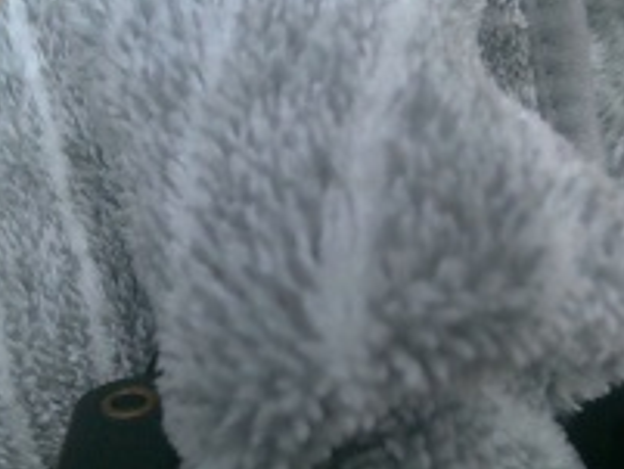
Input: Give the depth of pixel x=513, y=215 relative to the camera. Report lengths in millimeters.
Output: 69 millimeters.
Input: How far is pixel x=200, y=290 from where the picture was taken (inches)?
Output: 2.8 inches.
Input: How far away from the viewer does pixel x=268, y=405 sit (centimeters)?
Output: 6.6 centimeters.
